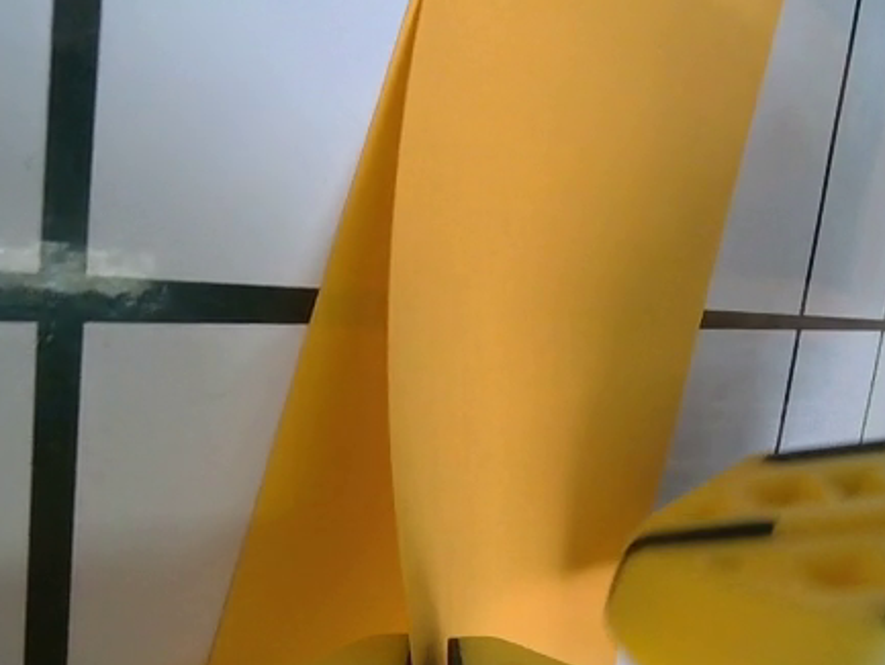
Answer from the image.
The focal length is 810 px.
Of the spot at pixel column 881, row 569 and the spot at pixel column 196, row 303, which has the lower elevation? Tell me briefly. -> The one that's lower is the spot at pixel column 196, row 303.
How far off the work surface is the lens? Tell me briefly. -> The camera is 67 mm above the work surface.
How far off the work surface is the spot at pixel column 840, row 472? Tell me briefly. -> The spot at pixel column 840, row 472 is 35 mm above the work surface.
